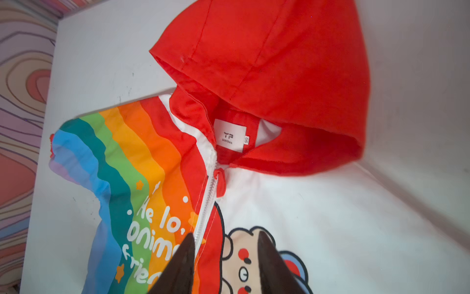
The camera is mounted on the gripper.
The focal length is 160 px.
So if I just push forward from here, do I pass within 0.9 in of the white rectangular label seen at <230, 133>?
Yes.

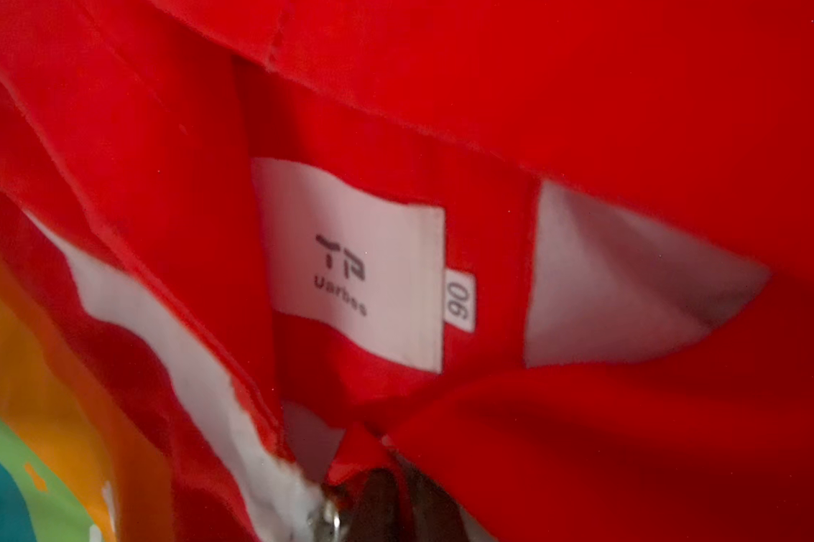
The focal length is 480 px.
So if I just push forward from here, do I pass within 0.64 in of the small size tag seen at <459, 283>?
No.

